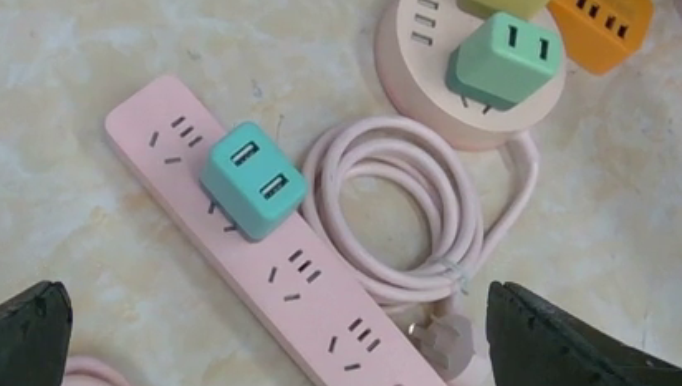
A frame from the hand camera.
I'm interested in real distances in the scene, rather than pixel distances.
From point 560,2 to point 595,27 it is 2.6 centimeters.
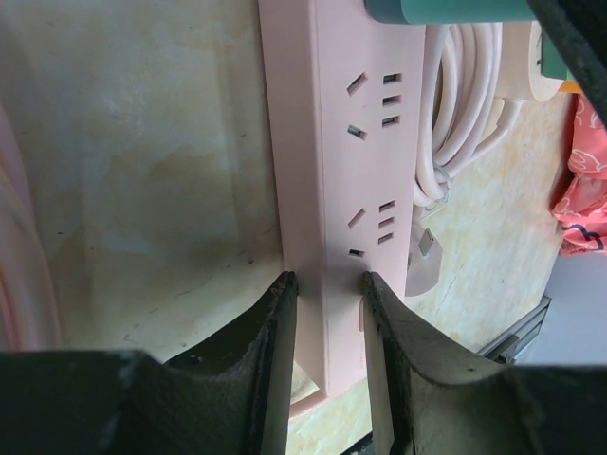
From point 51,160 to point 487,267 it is 35.8 centimeters.
